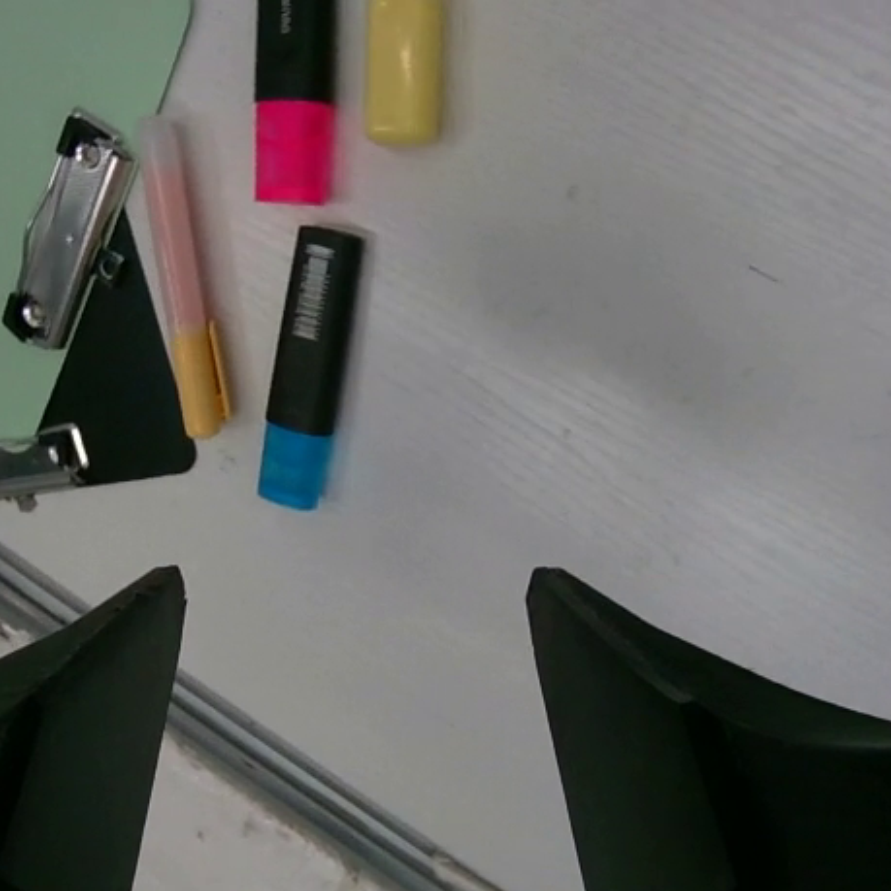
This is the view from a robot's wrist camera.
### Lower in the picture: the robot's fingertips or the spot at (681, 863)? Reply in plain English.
The spot at (681, 863) is lower in the picture.

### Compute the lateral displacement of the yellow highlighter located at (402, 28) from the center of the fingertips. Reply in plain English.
The lateral shift required before the jaws line up with the yellow highlighter located at (402, 28) is 1.5 centimetres right.

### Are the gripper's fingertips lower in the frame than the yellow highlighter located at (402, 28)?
Yes.

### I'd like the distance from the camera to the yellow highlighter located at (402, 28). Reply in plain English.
The yellow highlighter located at (402, 28) sits 22.6 centimetres from the camera.

